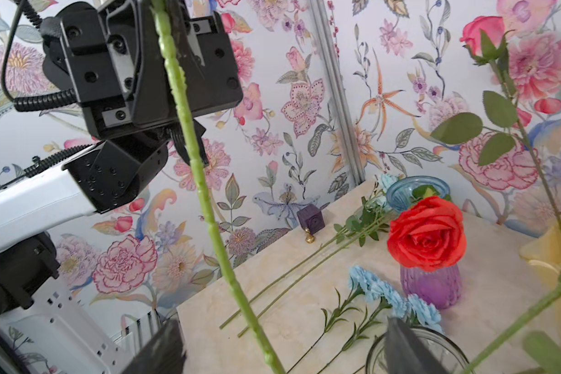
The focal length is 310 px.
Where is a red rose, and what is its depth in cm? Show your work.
Position in the image: (427, 239)
Opposite edges: (420, 201), (430, 271)
Size in pixels = sqrt((430 - 420)^2 + (271 - 201)^2) = 71 px
Real size: about 7.1 cm
Depth = focal length * real size / size in pixels = 310 * 7.1 / 71 = 31.0 cm
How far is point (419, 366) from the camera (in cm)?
7.2
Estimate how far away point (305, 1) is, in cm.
88.3
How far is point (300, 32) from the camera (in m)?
0.90
